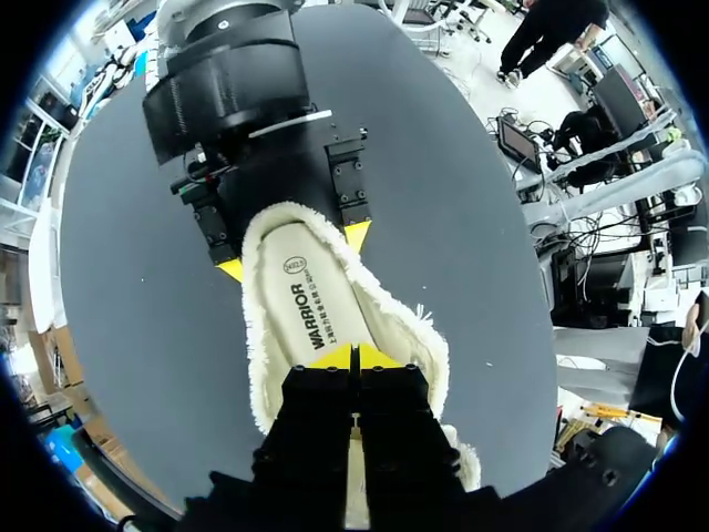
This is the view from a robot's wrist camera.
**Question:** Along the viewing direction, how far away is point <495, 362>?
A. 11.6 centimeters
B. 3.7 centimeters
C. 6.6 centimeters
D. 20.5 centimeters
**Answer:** D

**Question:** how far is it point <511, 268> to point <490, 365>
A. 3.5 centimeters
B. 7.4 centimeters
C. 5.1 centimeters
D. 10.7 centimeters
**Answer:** D

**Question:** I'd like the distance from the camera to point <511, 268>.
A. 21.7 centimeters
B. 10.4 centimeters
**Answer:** A

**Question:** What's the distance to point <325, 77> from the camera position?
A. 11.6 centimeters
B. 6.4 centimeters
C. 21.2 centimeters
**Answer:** C

